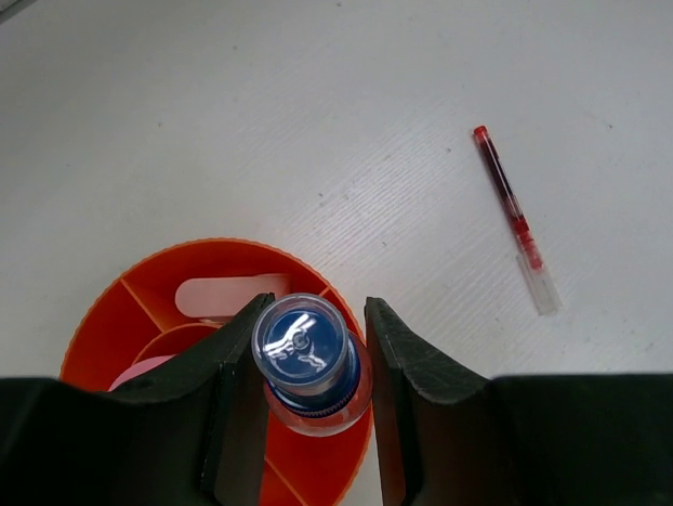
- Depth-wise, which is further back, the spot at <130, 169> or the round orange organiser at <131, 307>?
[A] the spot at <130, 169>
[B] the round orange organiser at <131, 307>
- [A] the spot at <130, 169>
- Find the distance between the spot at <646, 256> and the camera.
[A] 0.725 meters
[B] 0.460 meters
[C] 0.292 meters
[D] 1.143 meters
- [C] 0.292 meters
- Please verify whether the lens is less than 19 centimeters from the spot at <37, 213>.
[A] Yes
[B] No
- [B] No
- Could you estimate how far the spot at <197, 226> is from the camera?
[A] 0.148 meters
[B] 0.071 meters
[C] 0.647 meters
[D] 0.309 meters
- [D] 0.309 meters
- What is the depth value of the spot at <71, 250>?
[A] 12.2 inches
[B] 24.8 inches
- [A] 12.2 inches
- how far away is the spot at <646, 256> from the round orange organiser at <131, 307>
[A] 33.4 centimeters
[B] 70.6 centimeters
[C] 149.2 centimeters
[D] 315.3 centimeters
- [A] 33.4 centimeters
